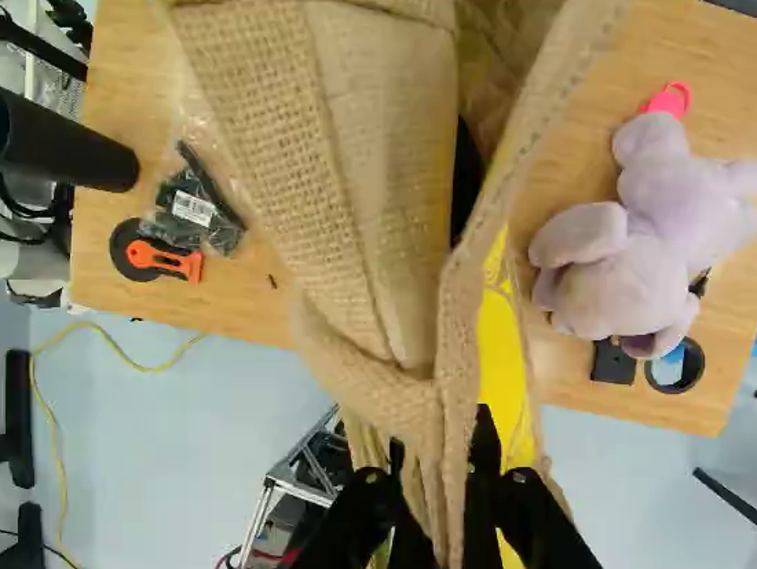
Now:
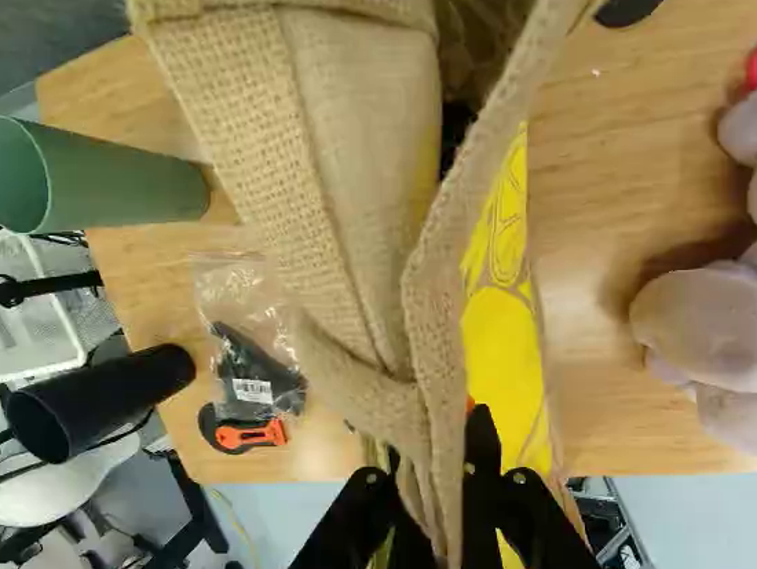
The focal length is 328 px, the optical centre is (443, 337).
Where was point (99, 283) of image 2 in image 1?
[83, 76]
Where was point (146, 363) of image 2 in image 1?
[99, 140]
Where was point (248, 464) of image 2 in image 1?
[142, 295]
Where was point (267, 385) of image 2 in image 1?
[210, 207]
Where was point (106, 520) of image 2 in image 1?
out of view
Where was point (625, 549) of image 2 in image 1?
hidden
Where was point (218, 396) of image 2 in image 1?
[149, 211]
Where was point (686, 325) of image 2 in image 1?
[560, 228]
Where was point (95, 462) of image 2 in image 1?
out of view
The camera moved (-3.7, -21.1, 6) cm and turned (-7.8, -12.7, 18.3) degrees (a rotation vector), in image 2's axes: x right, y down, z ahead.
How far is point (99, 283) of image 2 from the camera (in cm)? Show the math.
Same point in image 1: (83, 76)
Lens distortion: too large to triangulate
Estimated depth ~ 49.4 cm
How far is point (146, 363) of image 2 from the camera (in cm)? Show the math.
Same point in image 1: (99, 140)
Lens distortion: too large to triangulate
Estimated depth ~ 41.7 cm
